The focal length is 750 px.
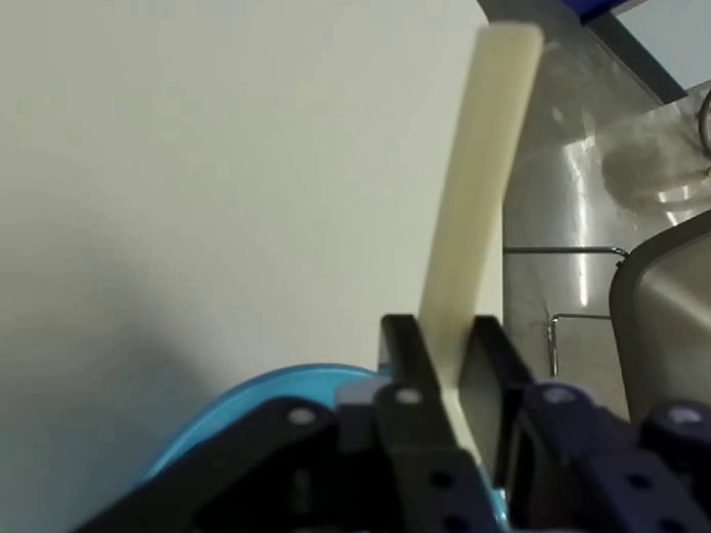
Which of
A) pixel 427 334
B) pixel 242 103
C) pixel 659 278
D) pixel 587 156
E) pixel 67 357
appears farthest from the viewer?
pixel 587 156

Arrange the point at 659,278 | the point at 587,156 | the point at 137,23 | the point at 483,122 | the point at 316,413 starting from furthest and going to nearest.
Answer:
the point at 587,156, the point at 659,278, the point at 137,23, the point at 483,122, the point at 316,413

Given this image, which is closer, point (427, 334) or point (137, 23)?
point (427, 334)

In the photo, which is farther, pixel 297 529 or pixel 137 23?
pixel 137 23

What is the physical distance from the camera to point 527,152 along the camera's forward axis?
7.030ft

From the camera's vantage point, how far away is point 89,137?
0.831 ft

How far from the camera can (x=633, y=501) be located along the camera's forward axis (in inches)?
3.75

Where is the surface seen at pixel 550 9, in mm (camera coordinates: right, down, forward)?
(626, -830, 2509)

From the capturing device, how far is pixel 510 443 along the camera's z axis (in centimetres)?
13.7

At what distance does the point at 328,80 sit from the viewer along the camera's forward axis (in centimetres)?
35.6

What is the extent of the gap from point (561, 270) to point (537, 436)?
79.05 inches

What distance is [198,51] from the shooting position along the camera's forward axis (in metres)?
0.300

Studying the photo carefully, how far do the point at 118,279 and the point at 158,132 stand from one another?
0.061m

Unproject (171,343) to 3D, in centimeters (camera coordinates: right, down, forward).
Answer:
(-6.4, 2.7, 25.6)

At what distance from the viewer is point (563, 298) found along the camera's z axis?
2022 millimetres

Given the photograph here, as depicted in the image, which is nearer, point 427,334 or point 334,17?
point 427,334

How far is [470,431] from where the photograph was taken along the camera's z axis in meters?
0.161

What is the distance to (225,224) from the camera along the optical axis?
0.287 m

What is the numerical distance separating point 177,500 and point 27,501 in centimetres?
13.6

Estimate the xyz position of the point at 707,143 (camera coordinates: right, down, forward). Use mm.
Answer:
(1486, -519, 3328)

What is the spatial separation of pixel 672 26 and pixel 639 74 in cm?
23.7

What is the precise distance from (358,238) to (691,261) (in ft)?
3.707
